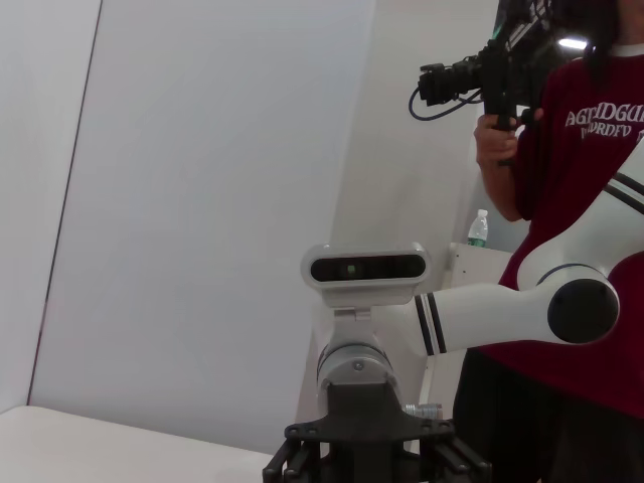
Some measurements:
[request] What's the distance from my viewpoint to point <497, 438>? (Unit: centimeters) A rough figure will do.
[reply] I'd estimate 116cm.
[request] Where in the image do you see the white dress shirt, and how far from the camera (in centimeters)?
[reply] I can't see the white dress shirt here.
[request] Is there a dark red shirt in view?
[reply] Yes
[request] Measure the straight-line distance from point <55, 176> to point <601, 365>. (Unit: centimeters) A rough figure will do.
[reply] Estimated: 89cm.
